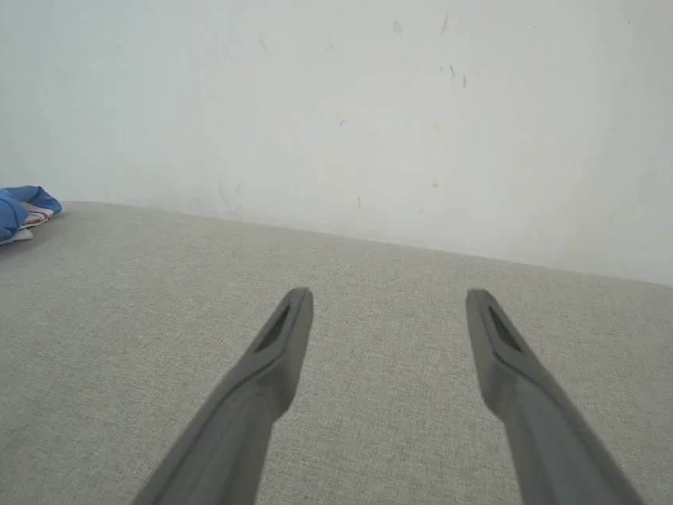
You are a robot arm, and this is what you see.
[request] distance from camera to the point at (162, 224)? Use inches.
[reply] 22.3 inches
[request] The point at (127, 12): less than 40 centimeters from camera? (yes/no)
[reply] No
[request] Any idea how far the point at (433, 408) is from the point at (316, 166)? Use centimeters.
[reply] 47.3 centimeters
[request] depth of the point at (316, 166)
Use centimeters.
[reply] 65.4 centimeters
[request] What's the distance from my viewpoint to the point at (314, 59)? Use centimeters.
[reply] 56.7 centimeters
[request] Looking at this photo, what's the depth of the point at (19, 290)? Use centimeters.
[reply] 42.0 centimeters
